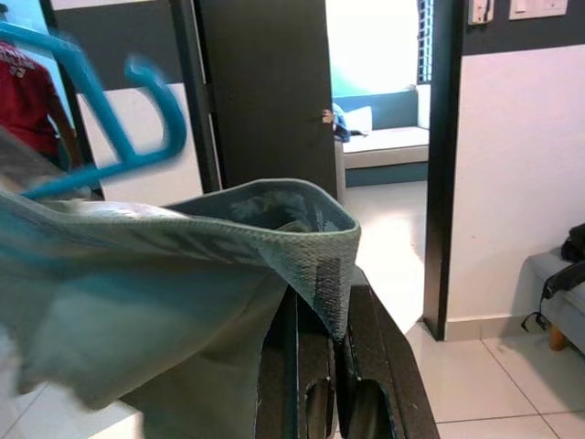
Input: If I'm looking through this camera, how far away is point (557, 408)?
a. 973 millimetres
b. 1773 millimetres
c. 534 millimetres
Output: a
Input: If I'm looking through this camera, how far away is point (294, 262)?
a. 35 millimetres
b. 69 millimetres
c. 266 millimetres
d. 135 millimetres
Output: b
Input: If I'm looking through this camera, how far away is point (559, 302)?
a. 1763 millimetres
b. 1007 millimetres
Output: b
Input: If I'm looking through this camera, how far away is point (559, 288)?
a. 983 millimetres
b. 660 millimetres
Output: a
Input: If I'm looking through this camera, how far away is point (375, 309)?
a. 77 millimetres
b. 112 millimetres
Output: a
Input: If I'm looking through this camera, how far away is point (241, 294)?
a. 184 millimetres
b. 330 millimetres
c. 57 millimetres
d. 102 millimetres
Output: d
